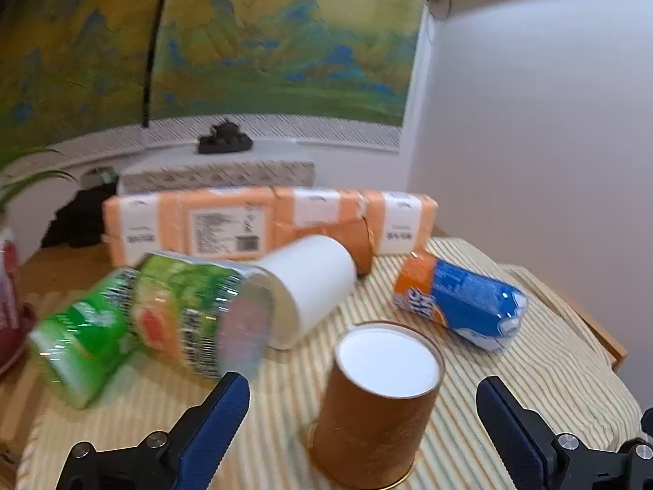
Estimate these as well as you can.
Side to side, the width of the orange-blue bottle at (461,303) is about 6 cm.
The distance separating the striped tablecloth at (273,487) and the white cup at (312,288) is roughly 15 cm.
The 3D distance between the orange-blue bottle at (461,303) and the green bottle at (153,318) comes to 25 cm.
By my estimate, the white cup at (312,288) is 23 cm from the camera.
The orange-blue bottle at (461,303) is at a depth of 27 cm.
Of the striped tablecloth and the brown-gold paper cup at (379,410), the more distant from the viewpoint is the striped tablecloth.
